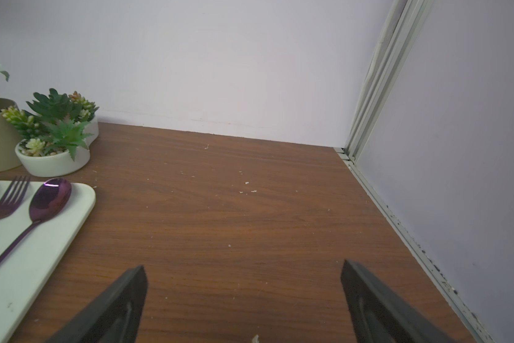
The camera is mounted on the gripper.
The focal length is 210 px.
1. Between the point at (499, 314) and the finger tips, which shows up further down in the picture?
The point at (499, 314).
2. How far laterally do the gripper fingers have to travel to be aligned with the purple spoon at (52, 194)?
23.0 cm to the left.
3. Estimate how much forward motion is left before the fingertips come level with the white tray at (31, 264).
7.8 cm.
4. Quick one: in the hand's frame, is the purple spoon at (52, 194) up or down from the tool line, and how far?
6.1 cm down.
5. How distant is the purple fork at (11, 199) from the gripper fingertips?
33.4 cm.
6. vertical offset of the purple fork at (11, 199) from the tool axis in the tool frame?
7.2 cm down.
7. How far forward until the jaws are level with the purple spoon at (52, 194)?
14.4 cm.
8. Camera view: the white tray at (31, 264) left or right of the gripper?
Left.
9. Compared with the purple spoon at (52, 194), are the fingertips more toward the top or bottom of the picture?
Bottom.
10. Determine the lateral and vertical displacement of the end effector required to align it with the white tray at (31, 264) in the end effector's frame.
20.9 cm to the left / 9.3 cm down.
